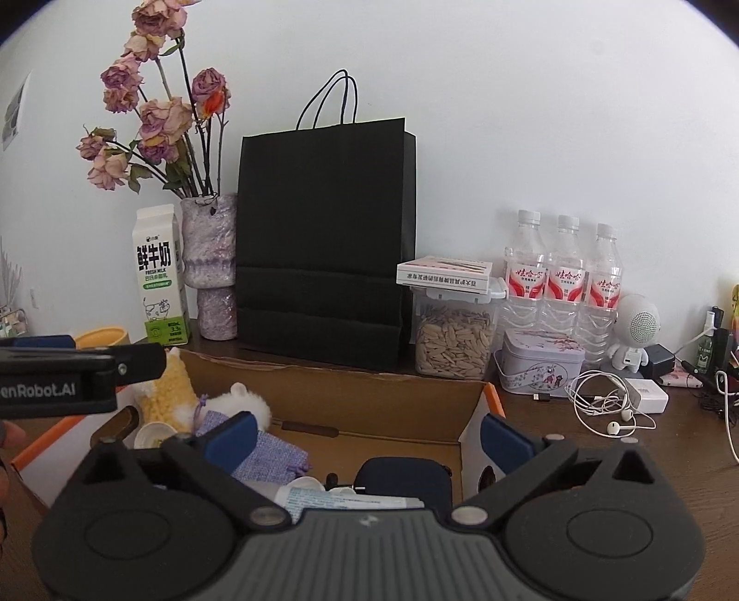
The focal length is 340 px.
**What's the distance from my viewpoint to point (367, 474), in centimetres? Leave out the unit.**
23.8

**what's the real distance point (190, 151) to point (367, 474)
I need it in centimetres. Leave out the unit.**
54.3

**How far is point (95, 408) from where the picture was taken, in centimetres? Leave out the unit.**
10.1

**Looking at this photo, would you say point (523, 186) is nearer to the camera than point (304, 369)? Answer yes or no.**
no

